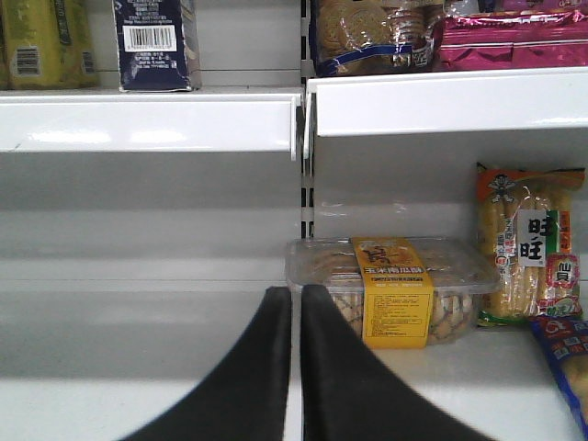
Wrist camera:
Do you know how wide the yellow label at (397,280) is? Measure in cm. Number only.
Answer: 7.4
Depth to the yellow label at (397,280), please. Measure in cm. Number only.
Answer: 49.2
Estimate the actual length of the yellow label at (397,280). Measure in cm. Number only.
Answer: 14.3
